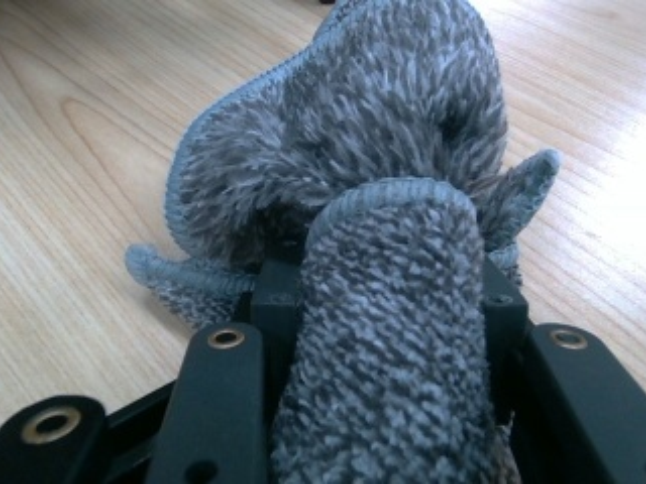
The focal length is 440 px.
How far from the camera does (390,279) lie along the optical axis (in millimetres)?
71

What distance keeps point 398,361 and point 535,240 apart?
89 mm

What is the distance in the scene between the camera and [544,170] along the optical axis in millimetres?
92

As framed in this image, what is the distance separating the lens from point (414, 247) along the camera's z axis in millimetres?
73

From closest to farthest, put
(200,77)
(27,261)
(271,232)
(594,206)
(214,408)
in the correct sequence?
(214,408) → (271,232) → (27,261) → (594,206) → (200,77)

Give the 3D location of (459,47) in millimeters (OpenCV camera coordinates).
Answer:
(26, -37, 82)

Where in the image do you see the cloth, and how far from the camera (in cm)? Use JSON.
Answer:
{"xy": [382, 303], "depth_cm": 6.9}

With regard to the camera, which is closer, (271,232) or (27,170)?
(271,232)

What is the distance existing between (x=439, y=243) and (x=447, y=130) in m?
0.03

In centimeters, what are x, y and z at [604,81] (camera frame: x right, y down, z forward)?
(11.9, -6.8, 18.1)

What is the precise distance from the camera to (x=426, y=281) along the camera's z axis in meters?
0.07

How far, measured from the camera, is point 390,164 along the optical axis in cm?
8.2

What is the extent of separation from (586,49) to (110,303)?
0.22m

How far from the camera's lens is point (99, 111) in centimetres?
15.5

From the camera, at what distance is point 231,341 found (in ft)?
0.23

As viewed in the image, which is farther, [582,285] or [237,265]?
[582,285]

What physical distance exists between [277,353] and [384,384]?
20 millimetres

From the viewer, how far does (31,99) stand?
0.513 feet
